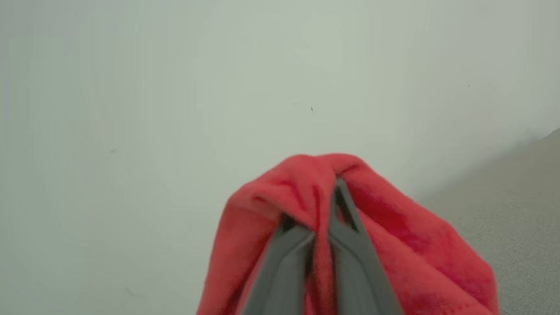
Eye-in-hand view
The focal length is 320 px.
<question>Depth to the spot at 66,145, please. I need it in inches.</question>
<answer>The camera is 18.6 in from the spot at 66,145.</answer>
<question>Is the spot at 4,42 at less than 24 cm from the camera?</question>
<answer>No.</answer>
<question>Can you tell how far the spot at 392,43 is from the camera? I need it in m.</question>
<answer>0.719 m or so.</answer>
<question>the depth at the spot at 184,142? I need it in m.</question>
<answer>I'd say 0.550 m.</answer>
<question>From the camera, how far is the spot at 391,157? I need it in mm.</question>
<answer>793 mm.</answer>
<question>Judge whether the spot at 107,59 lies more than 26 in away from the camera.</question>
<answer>No.</answer>
